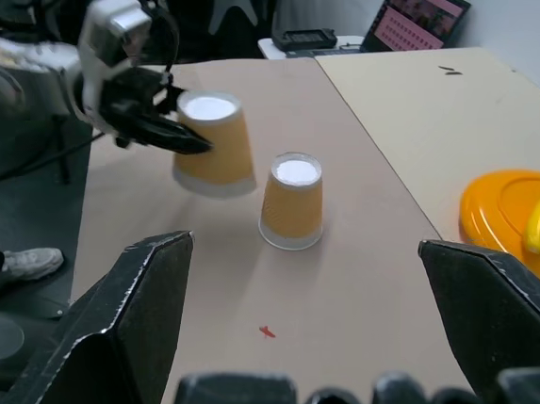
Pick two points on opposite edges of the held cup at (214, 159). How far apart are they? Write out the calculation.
Real size ~ 10.4 cm
Endpoints: (214, 92), (214, 197)
Apparent size = 197 - 92 = 105 px
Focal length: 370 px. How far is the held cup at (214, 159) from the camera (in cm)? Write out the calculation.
Distance from the camera = focal length * real size / apparent size = 370 * 10.4 / 105 = 36.6 cm
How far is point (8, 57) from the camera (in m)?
0.32
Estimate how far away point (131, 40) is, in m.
0.28
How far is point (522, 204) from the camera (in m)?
0.41
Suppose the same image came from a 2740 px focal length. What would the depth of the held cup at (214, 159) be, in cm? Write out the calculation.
Distance from the camera = focal length * real size / apparent size = 2740 * 10.4 / 105 = 271.4 cm
